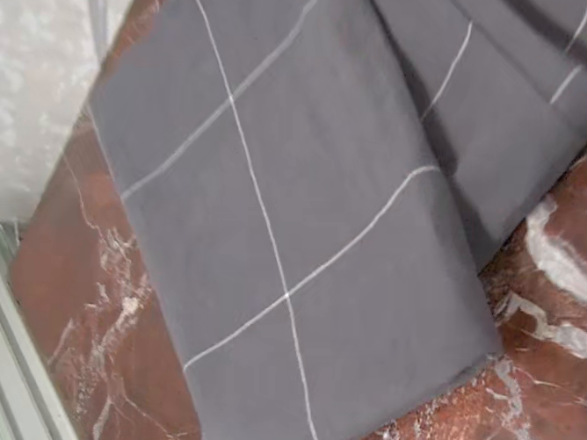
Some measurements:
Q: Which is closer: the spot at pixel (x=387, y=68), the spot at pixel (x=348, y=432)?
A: The spot at pixel (x=348, y=432)
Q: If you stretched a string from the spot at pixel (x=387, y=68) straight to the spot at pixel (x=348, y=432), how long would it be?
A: Approx. 12.3 cm
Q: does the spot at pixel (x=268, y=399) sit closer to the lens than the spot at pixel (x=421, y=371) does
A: No
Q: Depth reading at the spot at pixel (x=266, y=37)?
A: Approx. 28.4 cm
